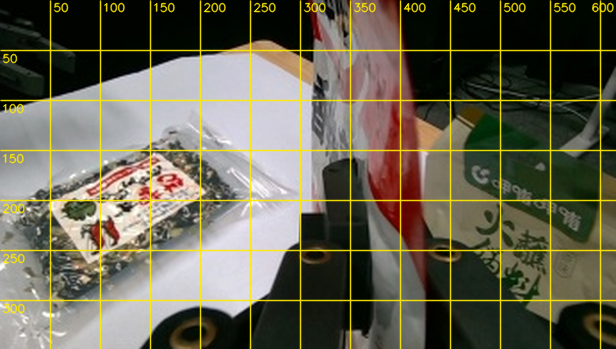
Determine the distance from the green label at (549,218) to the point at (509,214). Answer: 0.9 inches
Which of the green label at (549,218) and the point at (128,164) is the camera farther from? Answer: the point at (128,164)
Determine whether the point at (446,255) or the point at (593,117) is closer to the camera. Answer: the point at (446,255)
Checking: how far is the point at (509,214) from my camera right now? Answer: 8.4 inches
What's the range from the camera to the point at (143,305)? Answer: 12.6 inches
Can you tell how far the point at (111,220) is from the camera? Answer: 14.7 inches
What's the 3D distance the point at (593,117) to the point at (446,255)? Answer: 69.6 inches
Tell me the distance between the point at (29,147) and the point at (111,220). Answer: 8.1 inches
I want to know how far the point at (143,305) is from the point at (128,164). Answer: 7.0 inches
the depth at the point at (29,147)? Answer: 19.1 inches
